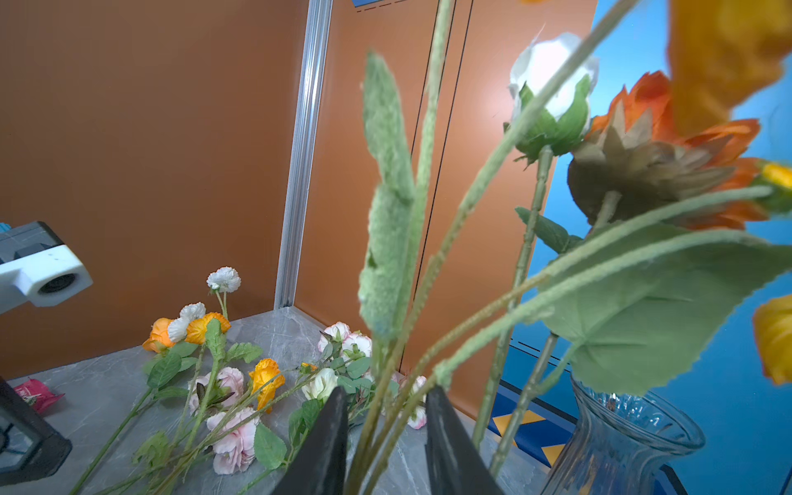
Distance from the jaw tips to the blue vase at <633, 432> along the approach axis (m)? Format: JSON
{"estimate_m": 0.08}
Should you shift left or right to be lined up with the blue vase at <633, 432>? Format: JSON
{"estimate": "right"}
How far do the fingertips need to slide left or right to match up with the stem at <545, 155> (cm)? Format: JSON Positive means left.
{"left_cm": -9}
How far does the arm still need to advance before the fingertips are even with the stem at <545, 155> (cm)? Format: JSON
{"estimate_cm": 9}
